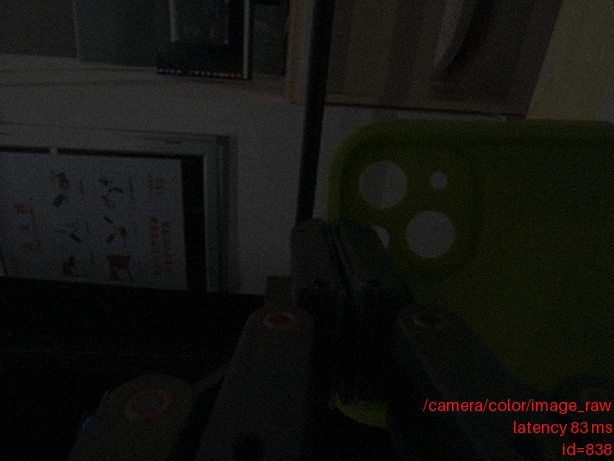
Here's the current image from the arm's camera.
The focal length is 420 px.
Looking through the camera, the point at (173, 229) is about 132 cm away.
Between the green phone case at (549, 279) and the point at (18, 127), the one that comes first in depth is the green phone case at (549, 279).
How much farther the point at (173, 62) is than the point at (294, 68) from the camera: 33 cm.
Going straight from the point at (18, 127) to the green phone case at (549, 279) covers 141 cm.
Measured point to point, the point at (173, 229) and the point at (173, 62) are 66 cm apart.
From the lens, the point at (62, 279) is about 136 cm away.
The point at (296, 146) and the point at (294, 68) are 22 cm apart.
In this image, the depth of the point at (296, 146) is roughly 125 cm.
